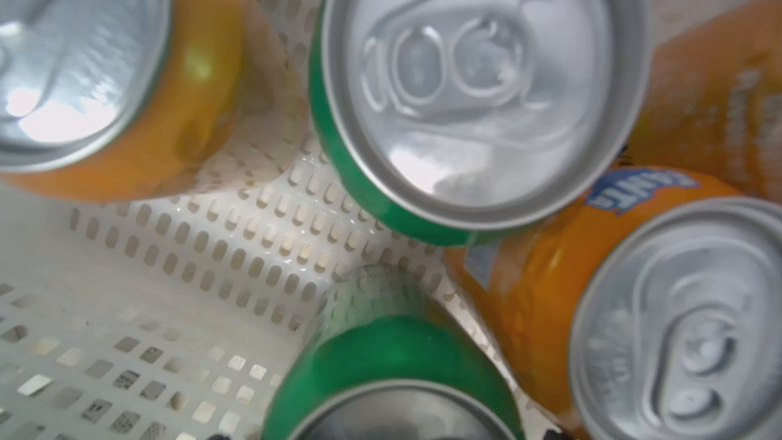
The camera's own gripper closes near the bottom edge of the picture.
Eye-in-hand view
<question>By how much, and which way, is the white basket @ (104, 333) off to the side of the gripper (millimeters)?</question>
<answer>left by 122 millimeters</answer>
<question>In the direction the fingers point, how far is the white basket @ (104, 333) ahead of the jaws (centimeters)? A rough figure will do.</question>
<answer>5 centimeters</answer>
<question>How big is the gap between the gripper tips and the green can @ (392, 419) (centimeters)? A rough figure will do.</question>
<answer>3 centimeters</answer>
